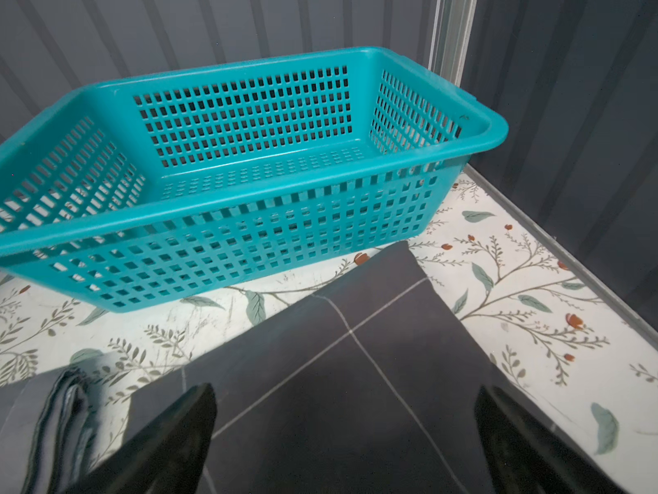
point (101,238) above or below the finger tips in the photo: Above.
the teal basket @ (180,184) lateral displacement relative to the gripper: Left: 220 mm.
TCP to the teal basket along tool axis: 281 mm.
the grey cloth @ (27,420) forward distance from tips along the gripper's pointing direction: 29 mm.
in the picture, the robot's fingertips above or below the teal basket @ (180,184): Below.
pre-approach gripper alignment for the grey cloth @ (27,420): Left: 175 mm, then down: 58 mm.
